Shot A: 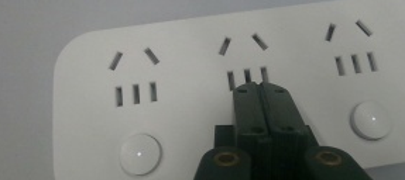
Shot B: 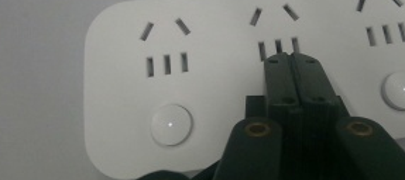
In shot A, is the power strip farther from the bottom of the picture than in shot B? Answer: no
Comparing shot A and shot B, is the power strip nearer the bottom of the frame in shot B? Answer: no
